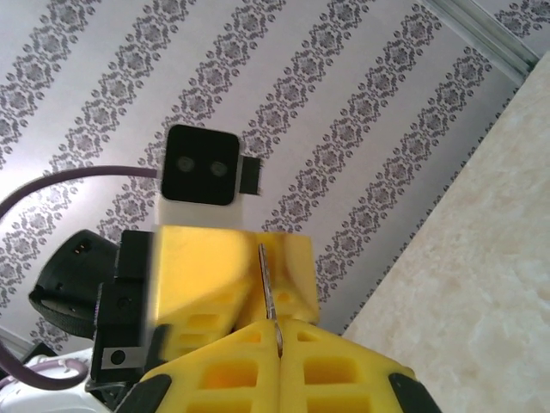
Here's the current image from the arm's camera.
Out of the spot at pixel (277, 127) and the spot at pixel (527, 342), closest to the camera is the spot at pixel (527, 342).
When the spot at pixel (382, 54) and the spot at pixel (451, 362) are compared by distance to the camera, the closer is the spot at pixel (451, 362).
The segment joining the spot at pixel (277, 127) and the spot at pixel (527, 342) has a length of fifty centimetres.
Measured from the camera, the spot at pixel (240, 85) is sixty-four centimetres away.
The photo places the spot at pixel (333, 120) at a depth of sixty-seven centimetres.
